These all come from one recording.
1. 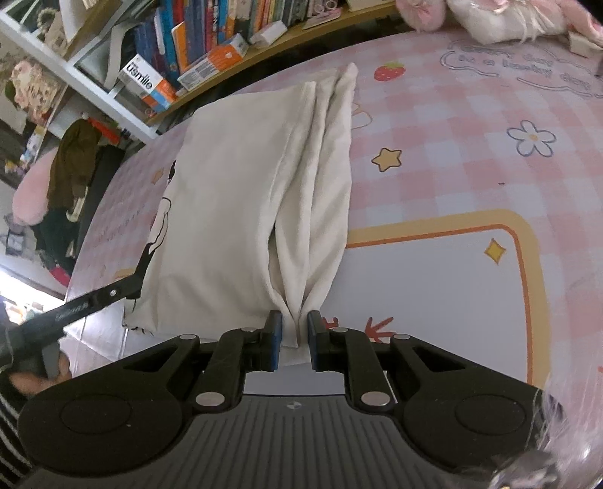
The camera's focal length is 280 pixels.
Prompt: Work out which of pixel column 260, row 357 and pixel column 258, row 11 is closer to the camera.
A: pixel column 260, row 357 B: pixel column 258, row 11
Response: A

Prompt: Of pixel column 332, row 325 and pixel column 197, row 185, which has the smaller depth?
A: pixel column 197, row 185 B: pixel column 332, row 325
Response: B

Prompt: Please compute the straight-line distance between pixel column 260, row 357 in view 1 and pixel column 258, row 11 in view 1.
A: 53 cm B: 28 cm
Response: A

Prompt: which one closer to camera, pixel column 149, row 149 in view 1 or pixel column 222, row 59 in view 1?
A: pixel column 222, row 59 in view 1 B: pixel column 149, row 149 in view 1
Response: A

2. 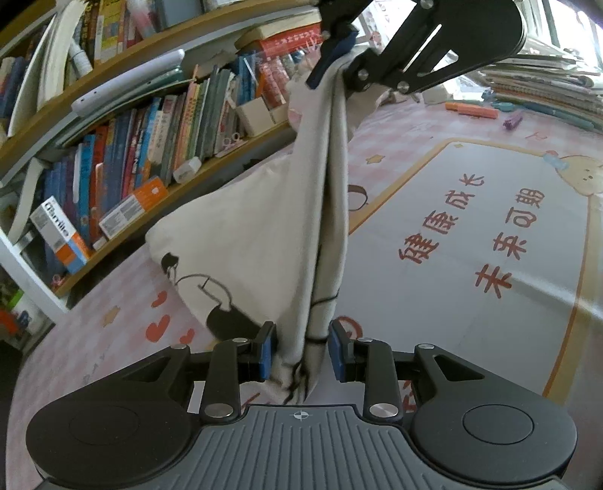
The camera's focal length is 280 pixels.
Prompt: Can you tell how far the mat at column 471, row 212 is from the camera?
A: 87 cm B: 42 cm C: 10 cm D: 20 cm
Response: D

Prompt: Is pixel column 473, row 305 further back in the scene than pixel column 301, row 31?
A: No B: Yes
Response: A

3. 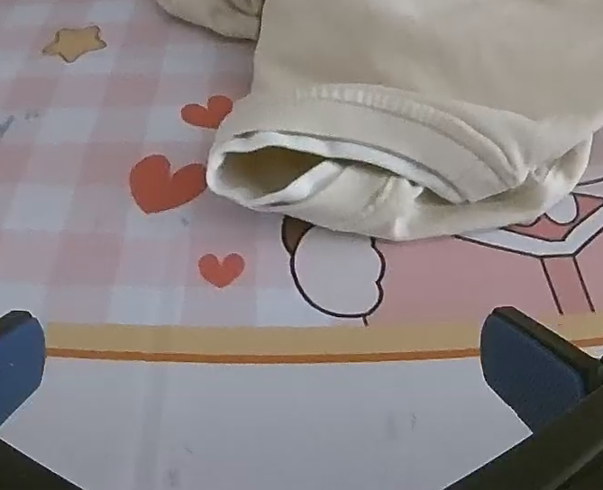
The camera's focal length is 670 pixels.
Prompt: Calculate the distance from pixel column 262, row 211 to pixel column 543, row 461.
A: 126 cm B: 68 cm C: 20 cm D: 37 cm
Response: C

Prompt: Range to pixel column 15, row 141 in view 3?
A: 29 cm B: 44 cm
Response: A

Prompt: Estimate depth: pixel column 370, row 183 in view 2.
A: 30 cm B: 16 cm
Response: A

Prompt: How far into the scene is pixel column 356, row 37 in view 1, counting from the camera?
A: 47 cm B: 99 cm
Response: A

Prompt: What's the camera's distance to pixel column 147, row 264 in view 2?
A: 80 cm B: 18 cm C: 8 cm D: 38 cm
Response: D

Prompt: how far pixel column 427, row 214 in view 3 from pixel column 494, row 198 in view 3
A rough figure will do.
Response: 3 cm.

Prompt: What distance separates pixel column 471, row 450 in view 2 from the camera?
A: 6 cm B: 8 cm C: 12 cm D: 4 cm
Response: D

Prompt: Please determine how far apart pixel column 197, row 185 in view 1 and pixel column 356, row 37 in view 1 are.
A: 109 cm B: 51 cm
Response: B

